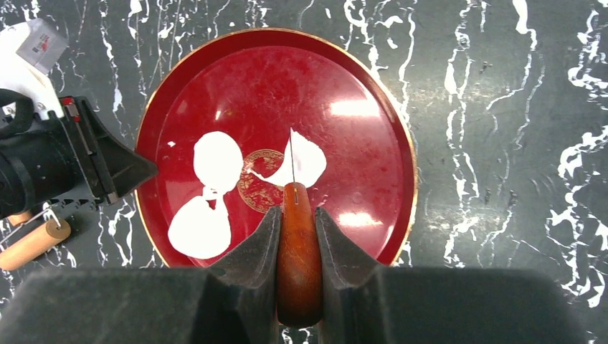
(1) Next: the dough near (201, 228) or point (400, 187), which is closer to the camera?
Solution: Point (400, 187) sits closer.
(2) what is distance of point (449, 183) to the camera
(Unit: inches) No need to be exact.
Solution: The camera is 12 in from point (449, 183).
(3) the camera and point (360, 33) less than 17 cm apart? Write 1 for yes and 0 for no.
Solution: 0
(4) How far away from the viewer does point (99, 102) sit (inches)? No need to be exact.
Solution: 15 in from the camera.
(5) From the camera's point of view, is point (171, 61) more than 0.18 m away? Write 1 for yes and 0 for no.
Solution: 1
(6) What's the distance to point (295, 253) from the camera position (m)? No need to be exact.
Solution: 0.10 m or so.
